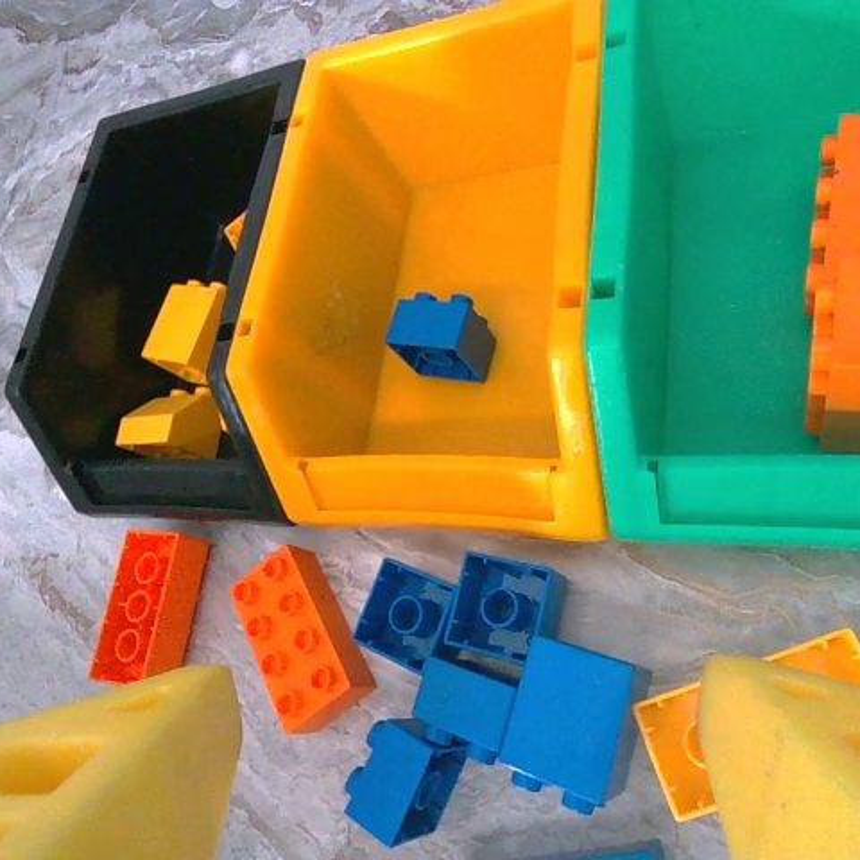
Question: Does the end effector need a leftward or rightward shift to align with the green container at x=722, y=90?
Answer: Right, as far as I can tell.

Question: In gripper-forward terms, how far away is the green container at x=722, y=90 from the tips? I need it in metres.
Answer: Looks like 0.214 metres.

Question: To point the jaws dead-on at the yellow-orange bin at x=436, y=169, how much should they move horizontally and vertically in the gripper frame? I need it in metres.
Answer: Move 0.011 metres left and 0.044 metres up.

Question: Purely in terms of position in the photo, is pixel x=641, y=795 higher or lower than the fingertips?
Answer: In the photo, pixel x=641, y=795 appears lower than the fingertips.

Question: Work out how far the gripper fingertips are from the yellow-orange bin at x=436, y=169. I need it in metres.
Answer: That's about 0.272 metres.

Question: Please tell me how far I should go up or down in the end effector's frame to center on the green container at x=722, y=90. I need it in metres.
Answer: It's 0.076 metres up.

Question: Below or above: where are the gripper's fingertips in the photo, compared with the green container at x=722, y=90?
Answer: The gripper's fingertips appear below the green container at x=722, y=90 in the photo.

